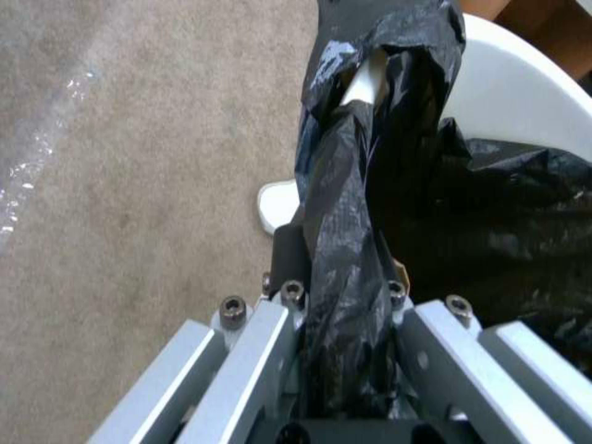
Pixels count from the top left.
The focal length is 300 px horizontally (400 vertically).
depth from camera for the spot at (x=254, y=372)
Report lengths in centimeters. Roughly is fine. ~7 cm
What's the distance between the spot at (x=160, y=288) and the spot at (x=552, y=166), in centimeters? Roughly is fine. ~45 cm
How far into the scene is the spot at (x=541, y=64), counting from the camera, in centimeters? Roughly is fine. ~16 cm
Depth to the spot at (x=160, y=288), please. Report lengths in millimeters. ~443 mm
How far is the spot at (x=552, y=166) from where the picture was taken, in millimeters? ~173 mm
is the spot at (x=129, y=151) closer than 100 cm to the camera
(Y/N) Y
